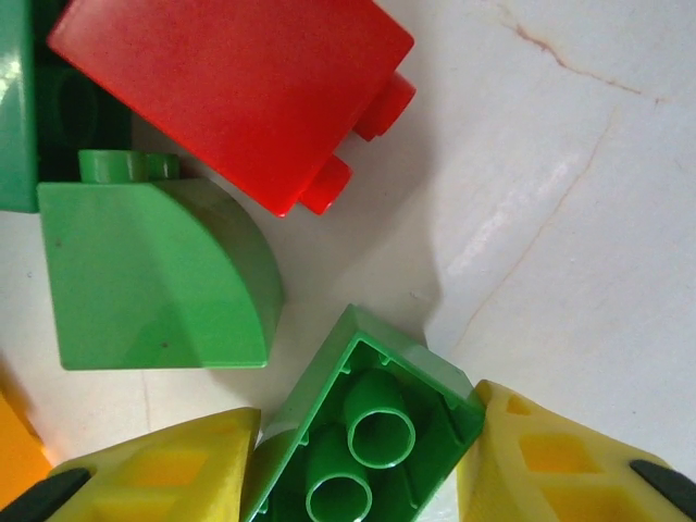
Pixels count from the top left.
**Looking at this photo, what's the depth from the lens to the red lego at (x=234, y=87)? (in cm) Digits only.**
5.8

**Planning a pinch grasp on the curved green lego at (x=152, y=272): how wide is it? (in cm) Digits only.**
4.0

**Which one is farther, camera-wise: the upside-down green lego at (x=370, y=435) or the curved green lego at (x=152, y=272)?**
upside-down green lego

